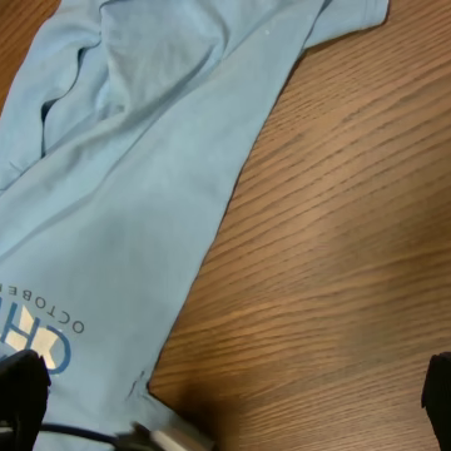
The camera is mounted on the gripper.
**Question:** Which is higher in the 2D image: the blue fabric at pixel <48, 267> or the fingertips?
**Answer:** The blue fabric at pixel <48, 267>

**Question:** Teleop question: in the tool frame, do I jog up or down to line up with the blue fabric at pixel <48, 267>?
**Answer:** Down

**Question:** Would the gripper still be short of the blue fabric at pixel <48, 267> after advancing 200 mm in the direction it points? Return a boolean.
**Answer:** True

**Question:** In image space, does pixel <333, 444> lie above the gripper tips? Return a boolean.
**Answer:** False

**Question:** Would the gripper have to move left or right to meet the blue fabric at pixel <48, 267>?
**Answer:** Left

